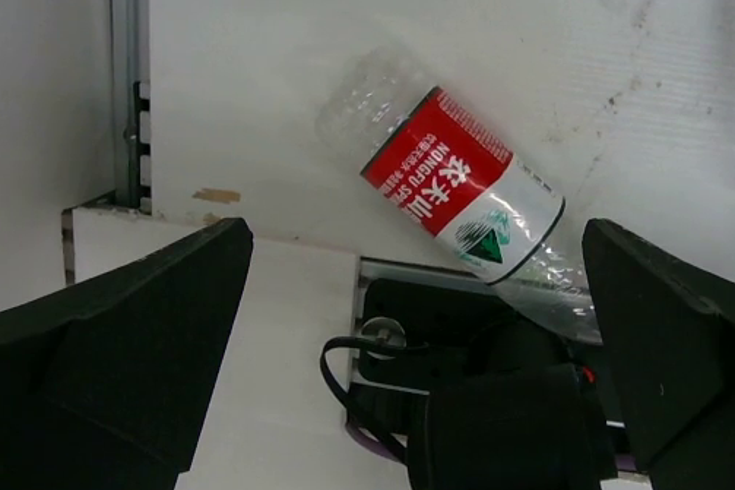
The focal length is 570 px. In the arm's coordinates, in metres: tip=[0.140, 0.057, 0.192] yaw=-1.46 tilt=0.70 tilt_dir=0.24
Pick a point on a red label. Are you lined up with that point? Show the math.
Red label: pixel (440, 160)
Going straight down, the gripper lands at: (465, 148)
Gap right in the picture ≈ -0.011 m
Gap up in the picture ≈ -0.005 m
Picture right, in the arm's axes = (cos(yaw), sin(yaw)) = (cos(-1.46), sin(-1.46)) = (0.111, -0.994)
Picture up, in the arm's axes = (-sin(yaw), cos(yaw)) = (0.994, 0.111)
Move = gap right × picture right + gap up × picture up = -0.011 × (0.111, -0.994) + (-0.005) × (0.994, 0.111) = (-0.006, 0.010) m
New position = tip + move = (0.140, 0.057) + (-0.006, 0.010) = (0.134, 0.067) m
Distance to move = √((-0.006)² + 0.010²) = 0.012 m
Lined up (within 0.02 m)? 0.012 < 0.02, so yes
